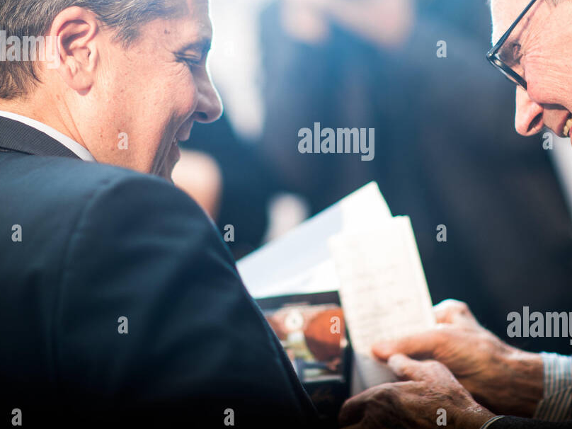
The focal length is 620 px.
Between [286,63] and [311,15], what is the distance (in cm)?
27

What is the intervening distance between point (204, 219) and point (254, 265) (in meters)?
0.70

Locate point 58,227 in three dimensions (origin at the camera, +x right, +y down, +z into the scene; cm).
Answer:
(-29, 2, 82)

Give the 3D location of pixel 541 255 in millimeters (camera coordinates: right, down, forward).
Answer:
(1215, 198, 2861)

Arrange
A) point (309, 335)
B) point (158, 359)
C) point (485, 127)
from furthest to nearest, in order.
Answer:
1. point (485, 127)
2. point (309, 335)
3. point (158, 359)

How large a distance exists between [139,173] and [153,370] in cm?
26

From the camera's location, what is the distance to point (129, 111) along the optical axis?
3.76 feet

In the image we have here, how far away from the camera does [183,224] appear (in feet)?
2.87

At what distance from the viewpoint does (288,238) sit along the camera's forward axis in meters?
1.59

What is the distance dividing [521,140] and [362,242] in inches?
67.5

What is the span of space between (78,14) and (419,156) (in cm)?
207

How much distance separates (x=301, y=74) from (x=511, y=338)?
168cm

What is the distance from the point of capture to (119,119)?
1138mm

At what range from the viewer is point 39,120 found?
3.58 feet

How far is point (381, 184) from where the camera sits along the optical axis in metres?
2.92

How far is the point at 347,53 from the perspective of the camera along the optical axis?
9.70ft

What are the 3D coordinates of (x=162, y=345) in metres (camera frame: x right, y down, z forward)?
(-0.16, 0.17, 0.82)

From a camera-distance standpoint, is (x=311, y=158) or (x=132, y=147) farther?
(x=311, y=158)

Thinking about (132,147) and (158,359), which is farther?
(132,147)

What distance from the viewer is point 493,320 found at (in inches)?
113

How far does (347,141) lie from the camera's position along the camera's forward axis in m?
3.01

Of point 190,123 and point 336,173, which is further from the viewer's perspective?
point 336,173

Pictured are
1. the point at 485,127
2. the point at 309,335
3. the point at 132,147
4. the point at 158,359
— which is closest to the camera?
the point at 158,359
